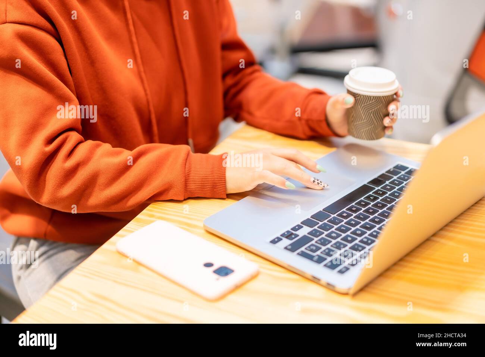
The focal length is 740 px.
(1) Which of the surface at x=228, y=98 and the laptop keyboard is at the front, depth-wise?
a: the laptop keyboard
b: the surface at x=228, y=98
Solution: a
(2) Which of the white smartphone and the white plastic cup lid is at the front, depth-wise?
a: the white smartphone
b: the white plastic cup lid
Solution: a
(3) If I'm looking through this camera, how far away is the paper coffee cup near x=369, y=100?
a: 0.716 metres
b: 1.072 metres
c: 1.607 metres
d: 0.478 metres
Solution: b
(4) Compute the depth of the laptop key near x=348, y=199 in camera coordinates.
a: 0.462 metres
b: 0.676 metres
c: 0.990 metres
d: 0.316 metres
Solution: c
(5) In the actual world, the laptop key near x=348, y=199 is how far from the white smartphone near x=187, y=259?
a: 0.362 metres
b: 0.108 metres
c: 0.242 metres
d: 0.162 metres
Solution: c
